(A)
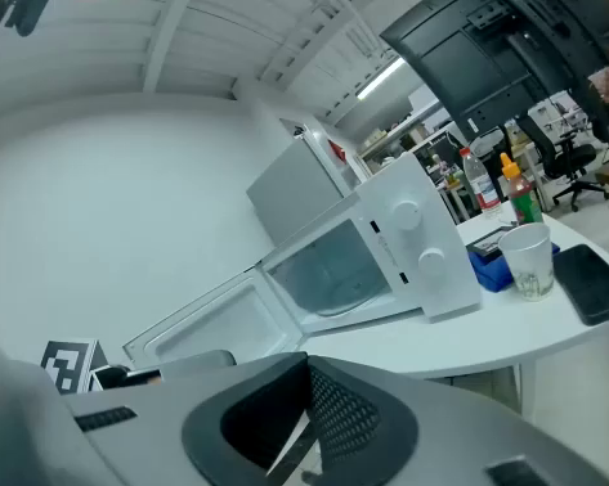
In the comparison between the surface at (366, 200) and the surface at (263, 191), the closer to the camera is the surface at (366, 200).
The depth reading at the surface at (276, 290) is 50.6cm.
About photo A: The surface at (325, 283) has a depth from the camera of 64.9cm.
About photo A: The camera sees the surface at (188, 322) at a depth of 35.4cm.
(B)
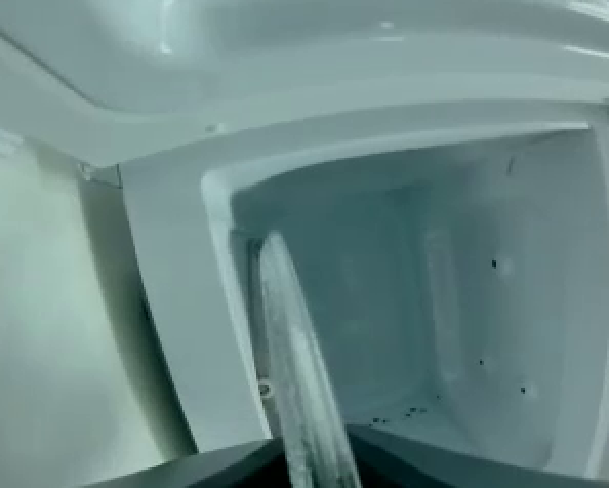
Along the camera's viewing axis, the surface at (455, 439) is 27.7cm out.
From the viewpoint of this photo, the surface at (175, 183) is 9.3cm away.
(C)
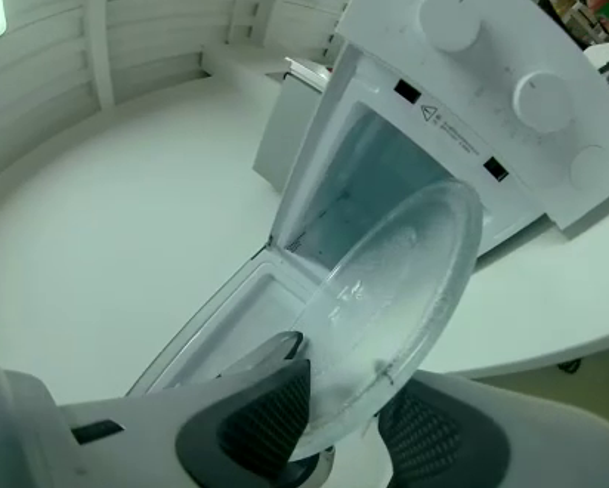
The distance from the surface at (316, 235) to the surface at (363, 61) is 32.5cm.
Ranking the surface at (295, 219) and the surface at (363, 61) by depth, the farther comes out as the surface at (295, 219).
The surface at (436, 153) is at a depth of 16.8cm.
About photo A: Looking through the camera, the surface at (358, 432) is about 5.5cm away.
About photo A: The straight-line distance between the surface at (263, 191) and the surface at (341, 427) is 119.6cm.
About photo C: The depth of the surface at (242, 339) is 33.5cm.
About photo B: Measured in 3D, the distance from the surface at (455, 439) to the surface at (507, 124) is 32.4cm.
